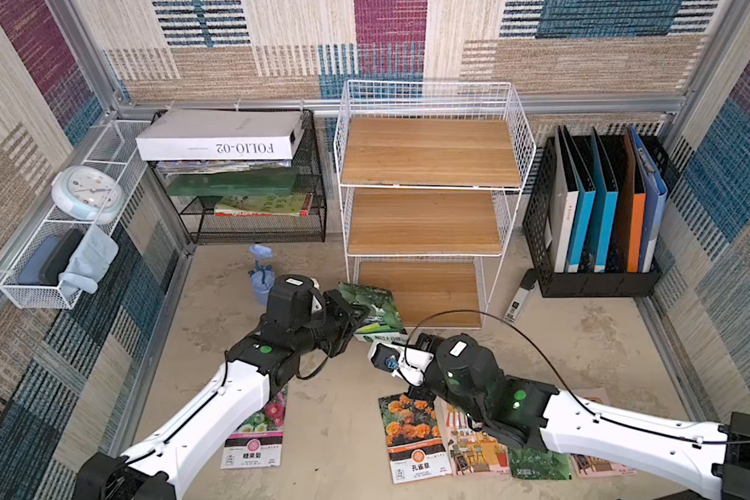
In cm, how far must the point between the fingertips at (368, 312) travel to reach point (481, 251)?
24.1
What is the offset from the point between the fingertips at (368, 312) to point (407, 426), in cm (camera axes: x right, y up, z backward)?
7.5, -23.0, -7.4
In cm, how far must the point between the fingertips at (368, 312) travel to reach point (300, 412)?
27.7
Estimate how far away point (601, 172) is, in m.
0.919
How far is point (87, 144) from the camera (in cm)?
85.9
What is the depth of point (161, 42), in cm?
85.9
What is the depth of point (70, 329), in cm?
82.4
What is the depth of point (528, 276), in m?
1.074
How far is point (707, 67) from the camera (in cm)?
89.2
